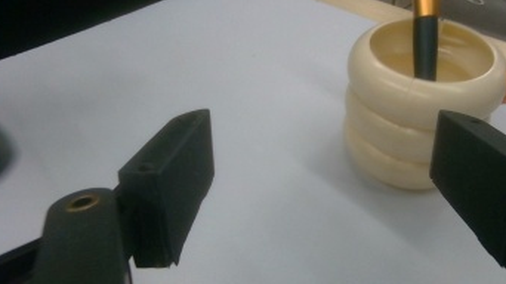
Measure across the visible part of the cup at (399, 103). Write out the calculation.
Actual size ~ 9.5 cm
Endpoints: (347, 101), (496, 107)
Apparent size = sqrt((496 - 347)**2 + (107 - 101)**2) = 149 px
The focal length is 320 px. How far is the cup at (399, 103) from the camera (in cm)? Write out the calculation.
Distance = focal length * actual size / apparent size = 320 * 9.5 / 149 = 20.4 cm
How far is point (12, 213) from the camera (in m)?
0.250
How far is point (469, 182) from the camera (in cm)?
8.3
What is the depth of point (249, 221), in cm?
23.8
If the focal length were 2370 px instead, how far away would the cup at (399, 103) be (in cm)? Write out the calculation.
Distance = focal length * actual size / apparent size = 2370 * 9.5 / 149 = 151.1 cm
